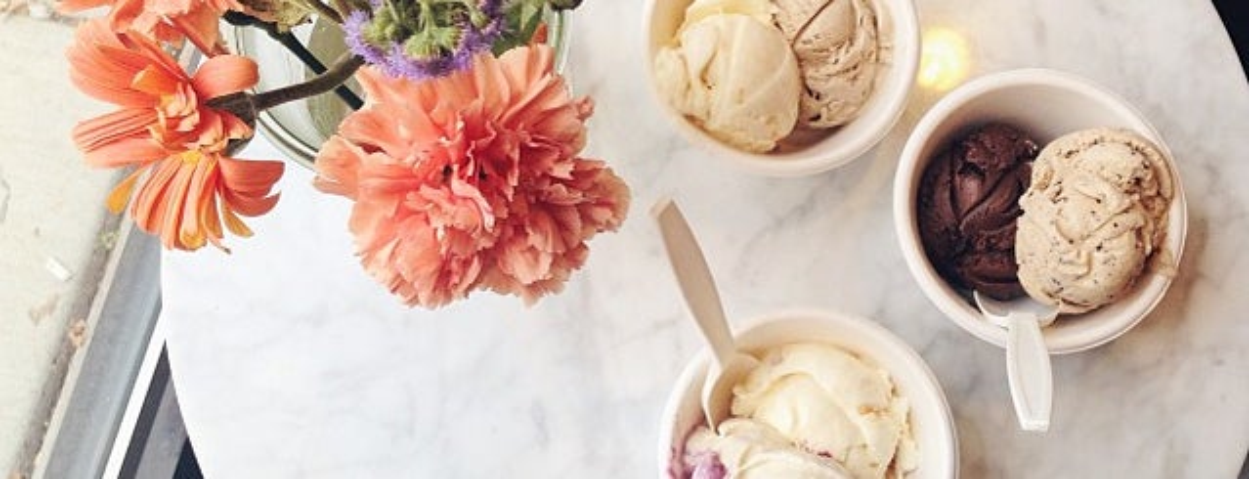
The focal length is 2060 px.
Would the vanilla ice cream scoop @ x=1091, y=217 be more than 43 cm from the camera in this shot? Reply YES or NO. YES
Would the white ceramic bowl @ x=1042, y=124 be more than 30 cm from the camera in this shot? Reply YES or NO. YES
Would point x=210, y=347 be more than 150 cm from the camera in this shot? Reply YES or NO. NO
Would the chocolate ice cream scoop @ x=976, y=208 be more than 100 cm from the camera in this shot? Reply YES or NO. NO
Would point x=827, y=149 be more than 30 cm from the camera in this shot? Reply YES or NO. YES
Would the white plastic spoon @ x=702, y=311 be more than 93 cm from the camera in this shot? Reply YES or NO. NO
